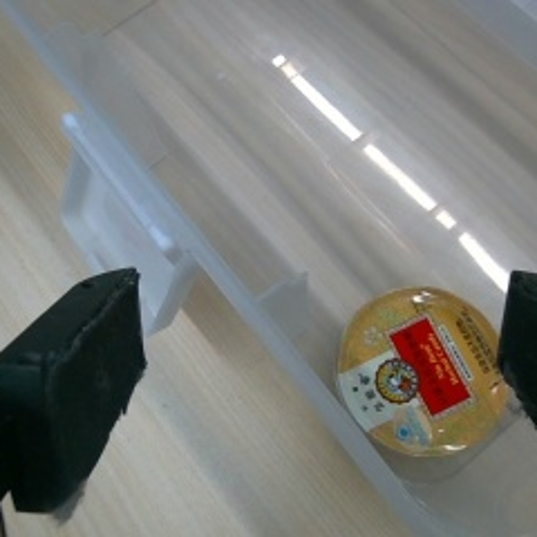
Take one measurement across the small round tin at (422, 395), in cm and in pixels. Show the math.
True size ≈ 6.8 cm
Endpoints: (422, 287), (422, 455)
Apparent size = 455 − 287 = 168 px
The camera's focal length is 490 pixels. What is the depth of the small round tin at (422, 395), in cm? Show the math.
Distance from the camera = focal length × true size ÷ apparent size = 490 × 6.8 ÷ 168 = 19.8 cm
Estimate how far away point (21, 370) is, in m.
0.063
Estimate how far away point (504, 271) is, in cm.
23.8
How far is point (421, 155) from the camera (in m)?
0.258
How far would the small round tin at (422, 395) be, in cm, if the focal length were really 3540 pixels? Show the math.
Distance from the camera = focal length × true size ÷ apparent size = 3540 × 6.8 ÷ 168 = 143.3 cm
